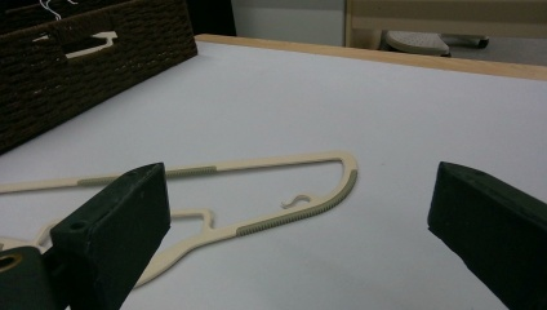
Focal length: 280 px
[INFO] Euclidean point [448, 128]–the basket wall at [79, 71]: 19.0 in
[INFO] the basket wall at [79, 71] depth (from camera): 15.8 in
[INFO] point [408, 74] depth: 15.2 in
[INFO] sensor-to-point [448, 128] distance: 11.3 in
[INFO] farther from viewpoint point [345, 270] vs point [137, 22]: Point [137, 22]
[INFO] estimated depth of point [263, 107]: 14.5 in
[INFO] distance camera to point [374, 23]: 55.0 in
